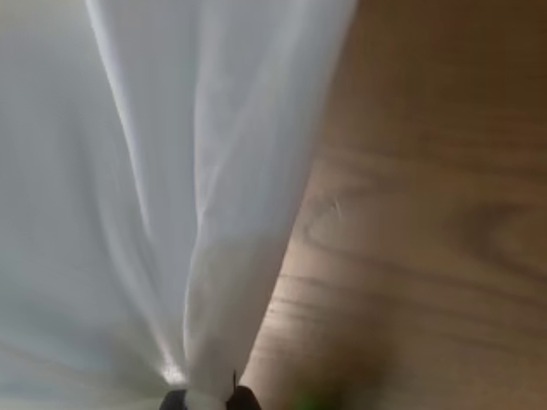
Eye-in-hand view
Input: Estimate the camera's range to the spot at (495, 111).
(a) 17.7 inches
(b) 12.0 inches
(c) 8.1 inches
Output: (b)
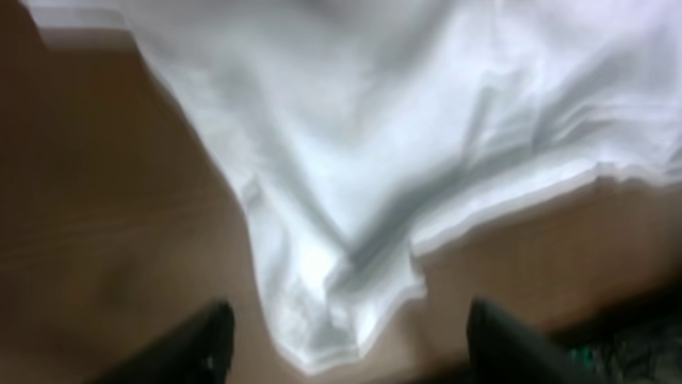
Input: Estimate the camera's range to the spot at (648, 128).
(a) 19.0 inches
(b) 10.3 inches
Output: (b)
